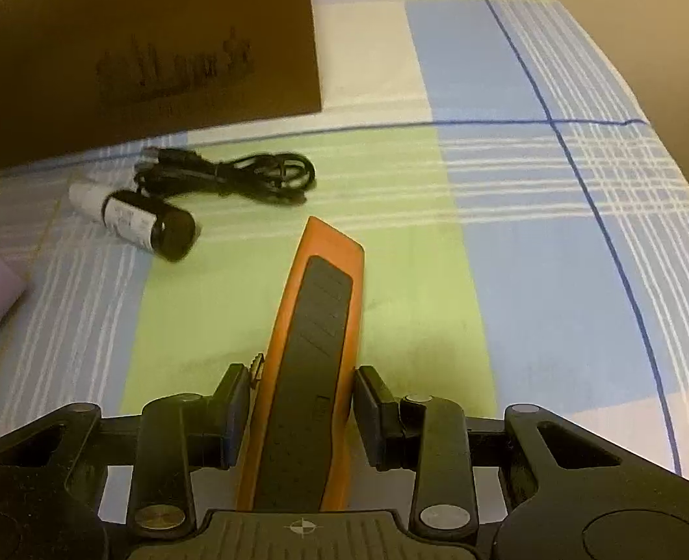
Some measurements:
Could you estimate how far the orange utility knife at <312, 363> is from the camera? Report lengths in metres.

0.142

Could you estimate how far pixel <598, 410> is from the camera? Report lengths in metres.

0.169

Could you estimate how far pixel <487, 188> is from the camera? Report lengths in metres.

0.240

